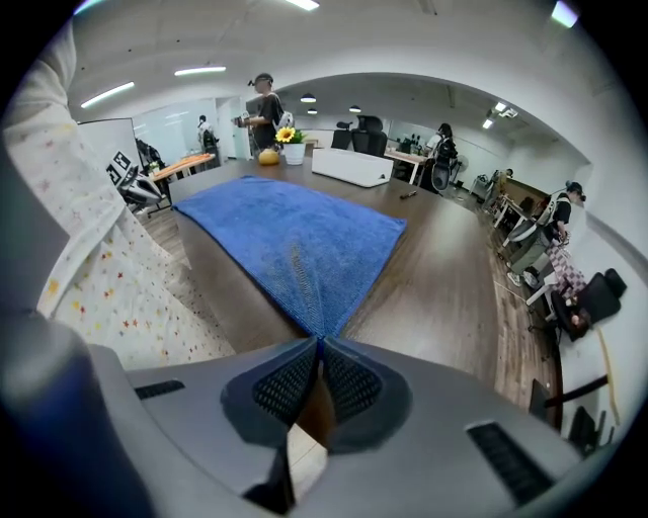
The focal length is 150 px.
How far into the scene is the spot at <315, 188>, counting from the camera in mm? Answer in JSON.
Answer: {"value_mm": 406}
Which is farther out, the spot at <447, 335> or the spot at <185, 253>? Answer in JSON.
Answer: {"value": "spot at <185, 253>"}
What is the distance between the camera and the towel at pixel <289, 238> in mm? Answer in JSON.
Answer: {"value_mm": 208}
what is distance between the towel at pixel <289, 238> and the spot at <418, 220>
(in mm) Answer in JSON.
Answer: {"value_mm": 299}
